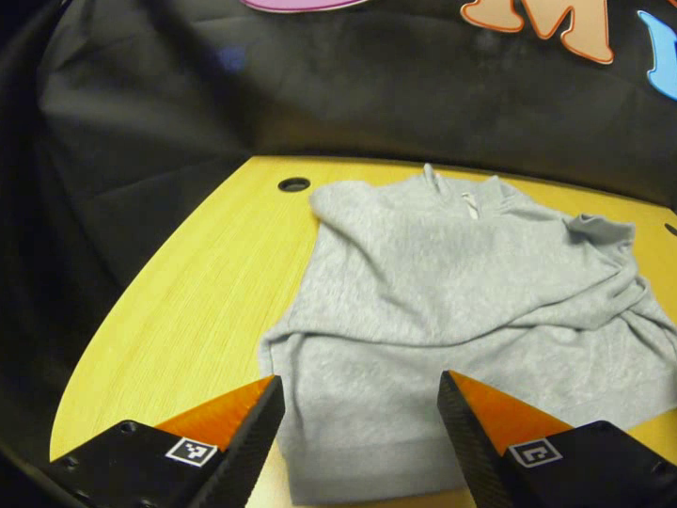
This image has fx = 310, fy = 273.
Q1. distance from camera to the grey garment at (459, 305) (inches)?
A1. Roughly 9.4 in

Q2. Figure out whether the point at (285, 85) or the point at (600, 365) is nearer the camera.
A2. The point at (600, 365)

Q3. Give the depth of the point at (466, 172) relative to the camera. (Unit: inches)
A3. Roughly 20.0 in

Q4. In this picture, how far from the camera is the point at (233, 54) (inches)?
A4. Roughly 15.2 in

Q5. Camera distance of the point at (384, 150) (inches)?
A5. Roughly 20.6 in

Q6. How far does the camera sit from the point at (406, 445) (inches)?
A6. Roughly 6.4 in

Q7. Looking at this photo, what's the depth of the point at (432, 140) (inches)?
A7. Roughly 19.2 in

